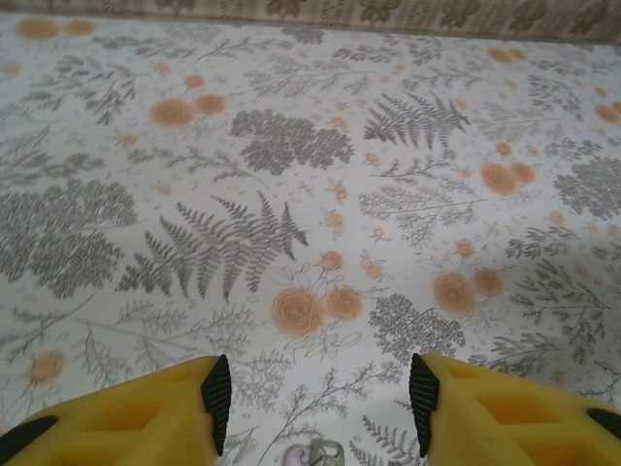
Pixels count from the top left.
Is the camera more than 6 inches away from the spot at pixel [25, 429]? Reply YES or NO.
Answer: NO
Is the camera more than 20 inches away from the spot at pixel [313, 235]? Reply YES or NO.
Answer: NO
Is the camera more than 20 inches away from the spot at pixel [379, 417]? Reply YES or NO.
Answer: NO
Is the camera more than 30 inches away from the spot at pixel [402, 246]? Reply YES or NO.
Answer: NO
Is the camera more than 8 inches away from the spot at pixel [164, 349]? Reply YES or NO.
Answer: YES
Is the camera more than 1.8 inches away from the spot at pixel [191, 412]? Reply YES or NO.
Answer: YES
